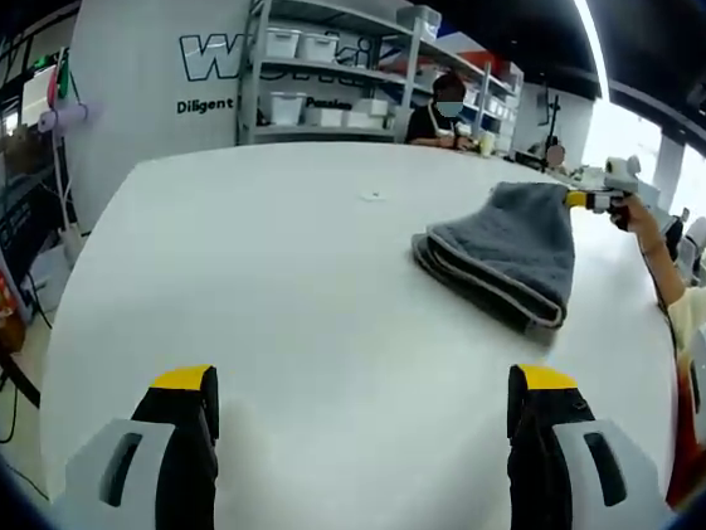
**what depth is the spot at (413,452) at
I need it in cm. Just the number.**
12.1

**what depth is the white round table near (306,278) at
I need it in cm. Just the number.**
24.6

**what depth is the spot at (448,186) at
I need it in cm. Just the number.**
60.5

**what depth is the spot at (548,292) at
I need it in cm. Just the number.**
19.6

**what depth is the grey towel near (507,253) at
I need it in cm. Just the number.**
26.1

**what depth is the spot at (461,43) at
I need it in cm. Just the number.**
299.5

